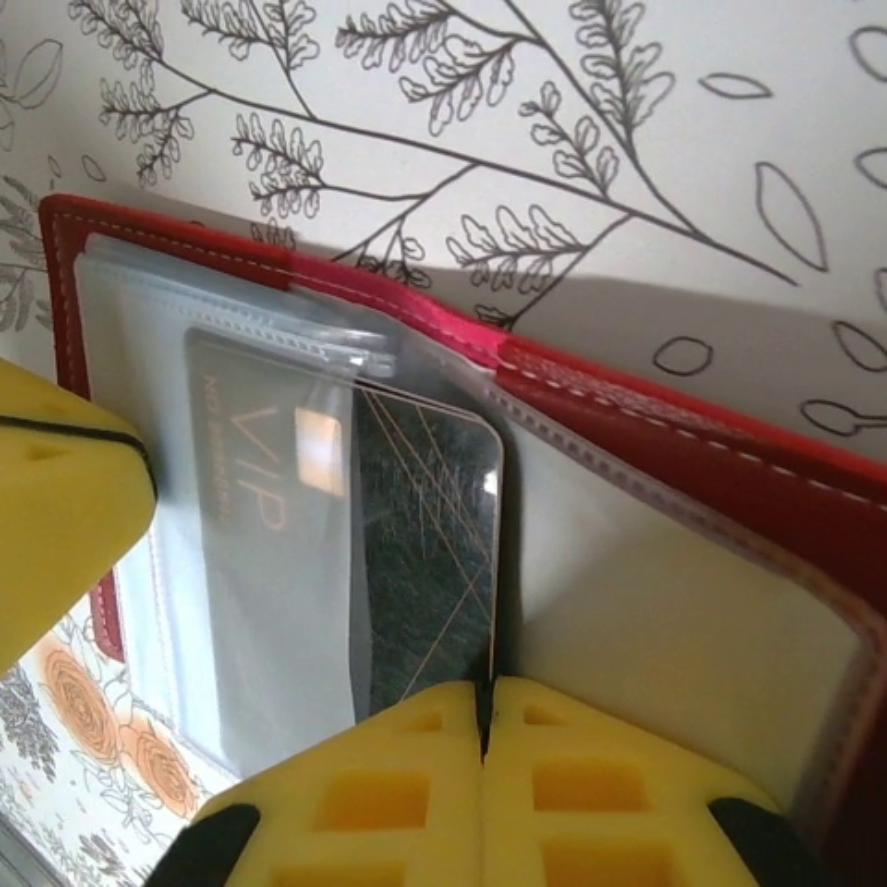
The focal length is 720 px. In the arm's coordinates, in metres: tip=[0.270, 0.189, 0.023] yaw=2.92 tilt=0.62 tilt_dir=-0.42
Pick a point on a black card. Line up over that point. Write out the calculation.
Black card: pixel (427, 536)
Where the gripper would land: (534, 665)
Offset right in the picture ≈ -0.008 m
Offset up in the picture ≈ 0.024 m
Picture right, in the arm's axes = (cos(yaw), sin(yaw)) = (cos(2.92), sin(2.92)) = (-0.976, 0.220)
Picture up, in the arm's axes = (-sin(yaw), cos(yaw)) = (-0.220, -0.976)
Move = offset right * picture right + offset up * picture up = -0.008 * (-0.976, 0.220) + 0.024 * (-0.220, -0.976) = (0.003, -0.025) m
Target = tip + move = (0.270, 0.189) + (0.003, -0.025) = (0.273, 0.164) m
Length of the move = sqrt(0.003^2 + (-0.025)^2) = 0.025 m
Lined up already (within 0.02 m)? 0.025 >= 0.02, so no
